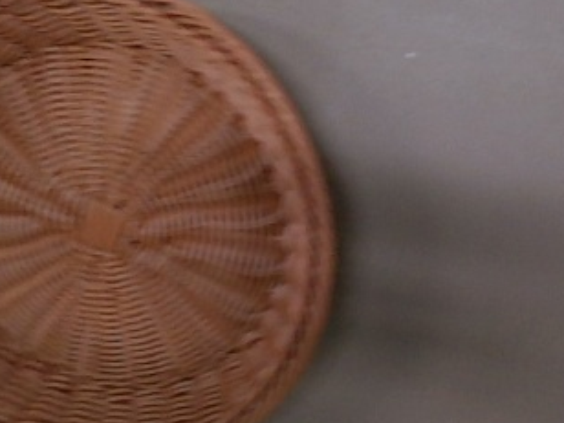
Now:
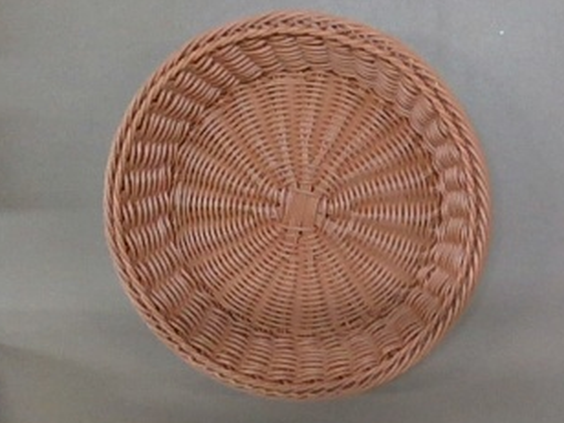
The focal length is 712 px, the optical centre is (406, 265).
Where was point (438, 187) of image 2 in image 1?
[279, 241]
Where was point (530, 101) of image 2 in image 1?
[430, 155]
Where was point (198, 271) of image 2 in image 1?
out of view
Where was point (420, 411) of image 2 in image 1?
out of view
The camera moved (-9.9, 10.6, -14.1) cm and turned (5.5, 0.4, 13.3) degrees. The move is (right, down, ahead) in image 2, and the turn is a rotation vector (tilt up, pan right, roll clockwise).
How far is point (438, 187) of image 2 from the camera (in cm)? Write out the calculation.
In image 1: (279, 241)
Lens distortion: small
Without the rotation = (279, 241) rotated by (-5.5, -0.4, -13.3) degrees = (279, 339)
Disparity in x = 279 - 438 = -159 px
Pixels from centre = 279 - 406 = -127 px
Depth = (focal length * move right - pixels from centre * move ahead) / disparity = (712 * (-9.9) - (-127) * (-14.1)) / (-159) = (-7048.8 - 1790.7) / (-159) = -8839.5 / (-159) = 55.6 cm
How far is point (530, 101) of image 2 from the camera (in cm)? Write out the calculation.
In image 1: (430, 155)
Lens distortion: small
Without the rotation = (430, 155) rotated by (-5.5, -0.4, -13.3) degrees = (407, 222)
Disparity in x = 407 - 530 = -123 px
Pixels from centre = 407 - 406 = 1 px
Depth = (focal length * move right - pixels from centre * move ahead) / disparity = (712 * (-9.9) - 1 * (-14.1)) / (-123) = (-7048.8 - (-14.1)) / (-123) = -7034.7 / (-123) = 57.2 cm
